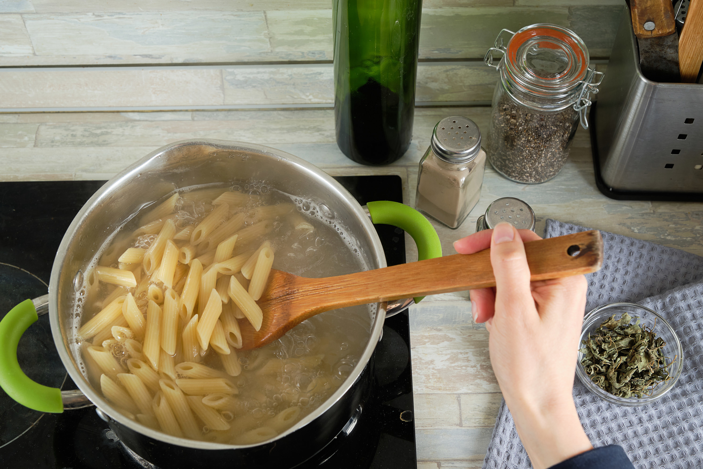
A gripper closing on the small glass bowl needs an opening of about 7.8 cm.
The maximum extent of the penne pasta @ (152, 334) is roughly 4.8 cm.
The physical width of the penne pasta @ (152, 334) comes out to 1.2 cm.
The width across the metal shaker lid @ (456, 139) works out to 3.8 cm.
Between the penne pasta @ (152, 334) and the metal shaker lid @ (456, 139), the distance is 27.5 cm.
